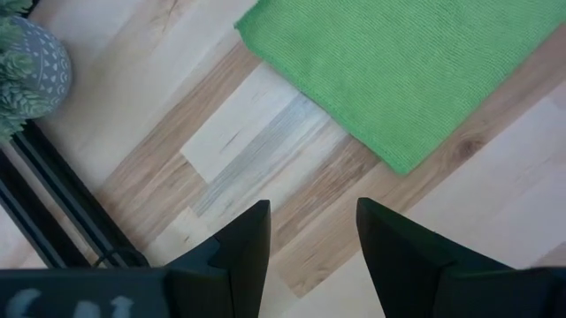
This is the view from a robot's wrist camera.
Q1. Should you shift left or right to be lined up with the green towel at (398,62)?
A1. right

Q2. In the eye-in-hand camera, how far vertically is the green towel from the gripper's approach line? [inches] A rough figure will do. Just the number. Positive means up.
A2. 2

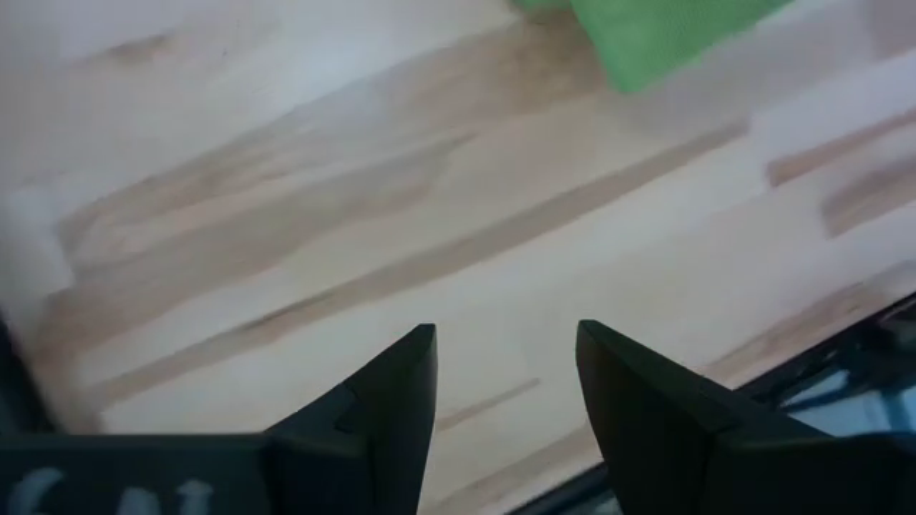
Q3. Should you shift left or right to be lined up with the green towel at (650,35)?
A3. right

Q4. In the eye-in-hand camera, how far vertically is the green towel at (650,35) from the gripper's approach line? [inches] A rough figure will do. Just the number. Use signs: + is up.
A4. 3

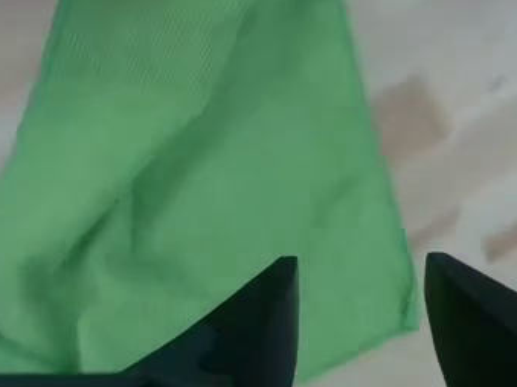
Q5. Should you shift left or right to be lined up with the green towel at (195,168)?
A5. left

